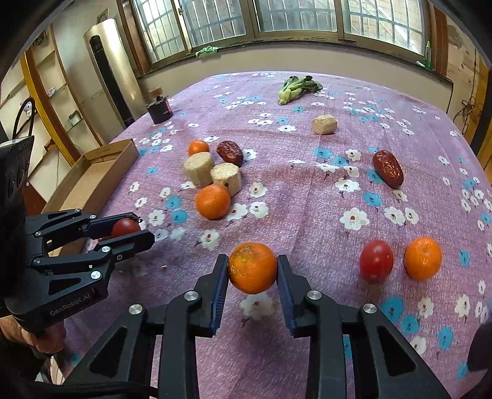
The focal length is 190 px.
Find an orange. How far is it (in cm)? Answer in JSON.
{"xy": [252, 267], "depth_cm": 10.3}
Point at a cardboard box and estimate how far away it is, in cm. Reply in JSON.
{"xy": [101, 172], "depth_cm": 31.4}
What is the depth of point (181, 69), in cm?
125.9
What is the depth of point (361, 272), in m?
0.125
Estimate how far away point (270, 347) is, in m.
0.108
